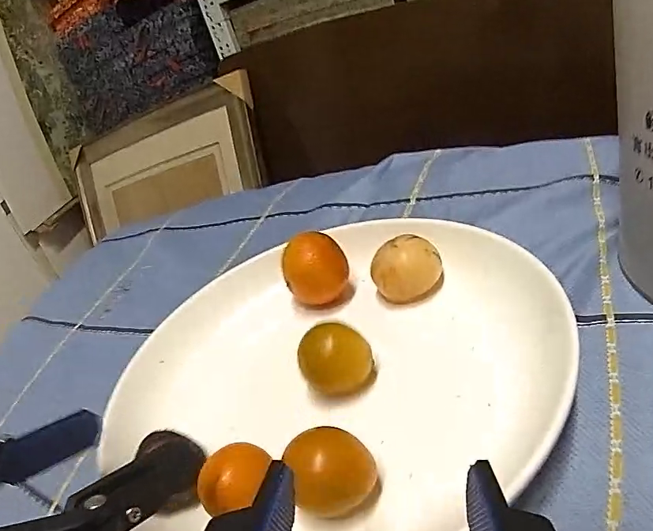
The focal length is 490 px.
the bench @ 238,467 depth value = Not in frame.
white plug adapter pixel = Not in view.
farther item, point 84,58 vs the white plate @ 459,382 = Point 84,58.
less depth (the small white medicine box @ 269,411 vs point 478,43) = Not in the image.
